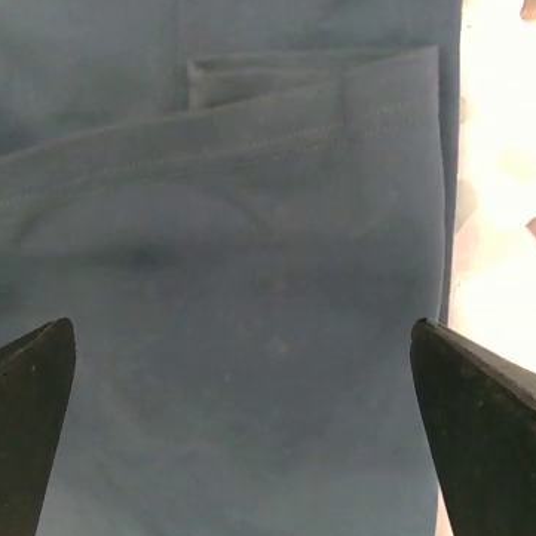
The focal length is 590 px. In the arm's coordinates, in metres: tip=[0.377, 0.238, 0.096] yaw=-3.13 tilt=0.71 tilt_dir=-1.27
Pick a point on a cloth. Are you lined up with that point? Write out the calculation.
Cloth: at (161, 123)
Spot straight below the gripper: (291, 273)
Offset right in the image ~ -0.048 m
Offset up in the image ~ 0.057 m
Image right, in the arm's axes = (cos(yaw), sin(yaw)) = (cos(-3.13), sin(-3.13)) = (-1.000, -0.012)
Image up, in the arm's axes = (-sin(yaw), cos(yaw)) = (0.012, -1.000)
Move = offset right * image right + offset up * image up = -0.048 * (-1.000, -0.012) + 0.057 * (0.012, -1.000) = (0.049, -0.056) m
Target = tip + move = (0.377, 0.238) + (0.049, -0.056) = (0.426, 0.182) m
Length of the move = sqrt(0.049**2 + (-0.056)**2) = 0.074 m
Lined up (within 0.02 m)? 0.074 >= 0.02, so no
